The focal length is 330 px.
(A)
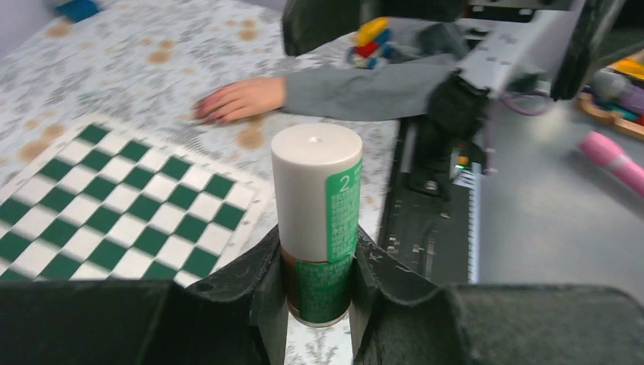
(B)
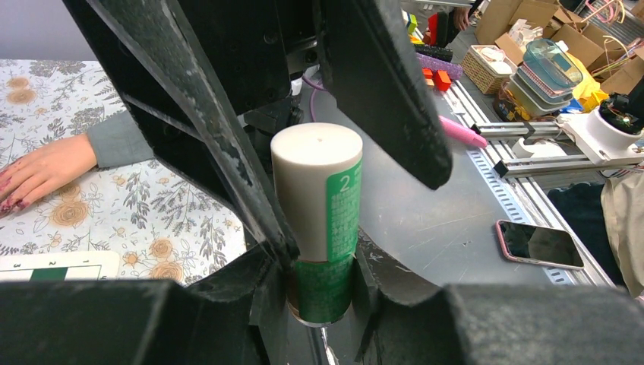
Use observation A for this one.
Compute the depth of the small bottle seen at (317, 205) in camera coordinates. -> Depth: 0.081 meters.
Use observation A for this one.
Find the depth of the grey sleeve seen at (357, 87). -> About 0.586 meters from the camera.
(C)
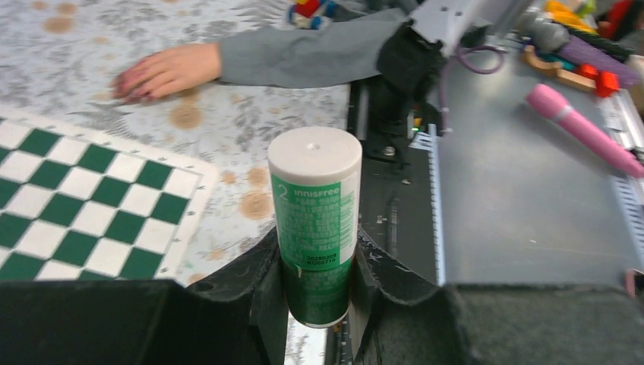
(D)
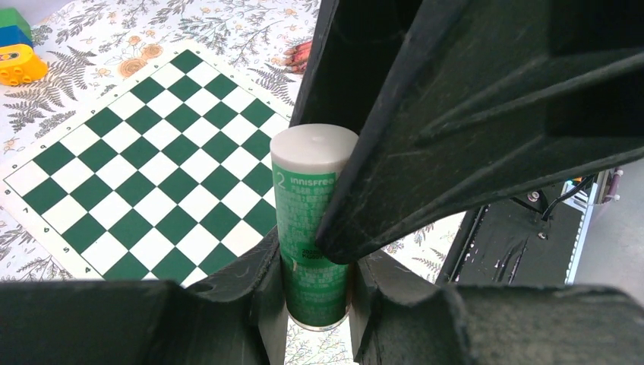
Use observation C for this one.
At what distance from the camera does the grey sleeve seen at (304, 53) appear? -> The camera is 0.529 meters from the grey sleeve seen at (304, 53).
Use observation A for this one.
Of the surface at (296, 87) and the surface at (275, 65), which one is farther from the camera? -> the surface at (275, 65)
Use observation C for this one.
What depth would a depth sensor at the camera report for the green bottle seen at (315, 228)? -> Maybe 0.082 meters.
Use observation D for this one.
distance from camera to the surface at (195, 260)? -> That's 0.377 meters.
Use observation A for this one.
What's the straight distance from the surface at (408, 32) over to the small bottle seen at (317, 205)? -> I'd say 0.706 meters.
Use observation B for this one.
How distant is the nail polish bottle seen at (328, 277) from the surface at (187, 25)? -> Roughly 0.077 meters in a straight line.
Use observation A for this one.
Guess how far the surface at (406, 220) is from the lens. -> I'd say 0.493 meters.
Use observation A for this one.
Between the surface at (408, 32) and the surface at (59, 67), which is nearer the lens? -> The surface at (59, 67) is closer.
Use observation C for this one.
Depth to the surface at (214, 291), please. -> I'd estimate 0.071 meters.
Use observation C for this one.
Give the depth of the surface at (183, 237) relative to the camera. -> The depth is 0.389 meters.
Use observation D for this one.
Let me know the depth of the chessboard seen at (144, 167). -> Its depth is about 0.419 meters.
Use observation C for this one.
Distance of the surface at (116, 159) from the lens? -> 0.418 meters, roughly.
